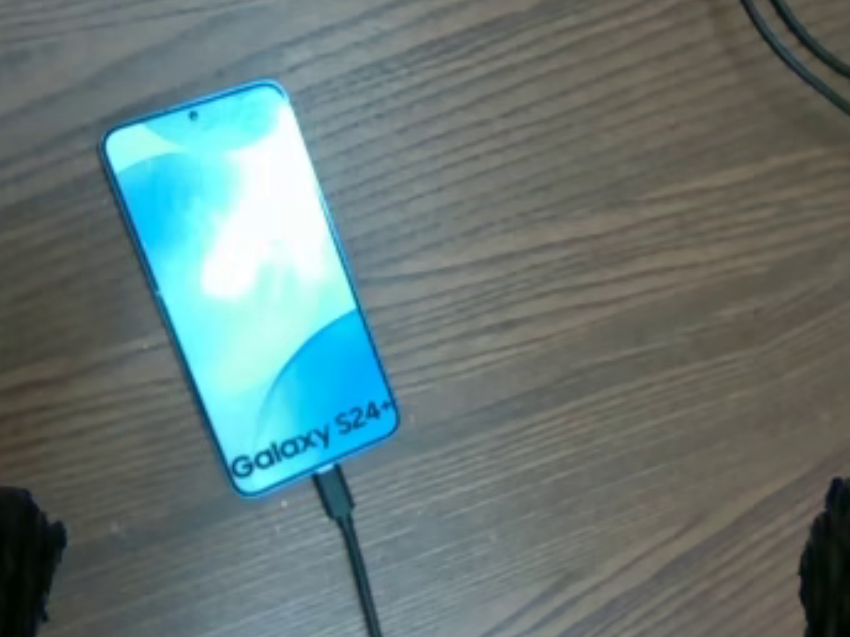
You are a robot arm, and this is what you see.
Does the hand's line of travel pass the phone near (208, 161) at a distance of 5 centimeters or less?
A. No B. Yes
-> A.
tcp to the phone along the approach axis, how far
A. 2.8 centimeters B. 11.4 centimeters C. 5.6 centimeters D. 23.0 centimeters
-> D.
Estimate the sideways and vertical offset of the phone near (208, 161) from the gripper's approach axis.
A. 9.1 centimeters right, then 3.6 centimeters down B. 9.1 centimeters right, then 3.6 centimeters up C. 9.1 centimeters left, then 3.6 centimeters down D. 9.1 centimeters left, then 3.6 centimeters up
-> C.
